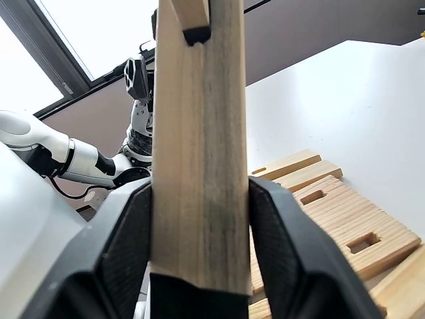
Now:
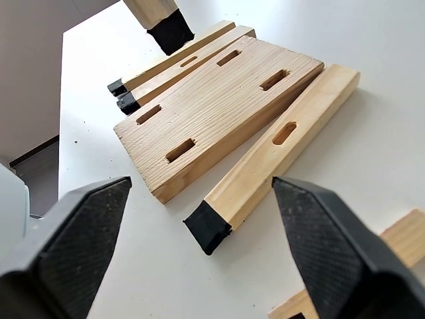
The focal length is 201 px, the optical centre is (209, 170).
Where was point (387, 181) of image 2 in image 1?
out of view
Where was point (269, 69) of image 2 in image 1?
[357, 227]
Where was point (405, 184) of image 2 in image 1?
out of view
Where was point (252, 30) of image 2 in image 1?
[339, 170]
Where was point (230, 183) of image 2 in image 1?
out of view
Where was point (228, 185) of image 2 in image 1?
out of view
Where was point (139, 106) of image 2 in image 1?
hidden
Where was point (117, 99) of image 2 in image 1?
hidden
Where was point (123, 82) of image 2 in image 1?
hidden
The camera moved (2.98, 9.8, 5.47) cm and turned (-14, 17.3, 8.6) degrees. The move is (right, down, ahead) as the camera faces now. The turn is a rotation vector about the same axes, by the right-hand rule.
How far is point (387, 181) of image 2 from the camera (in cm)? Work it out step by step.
Match in image 1: out of view, so can't triangulate
Estimated depth ≈ 16.1 cm
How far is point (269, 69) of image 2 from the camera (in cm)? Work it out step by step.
Match in image 1: (357, 227)
Lens distortion: small
With the camera's turn undone = (357, 227) rotated by (14, -17.3, -8.6) degrees = (278, 157)
Parallax in y = 157 − 69 = 88 px
Pixels from centre = 157 − 170 = -13 px
Depth = (focal length × move down − pixels from centre × move ahead) ÷ parallax = (201 × 9.8 − (-13) × 5.47) ÷ 88 = (1969.8 − (-71.11)) ÷ 88 = 2040.91 ÷ 88 = 23.2 cm
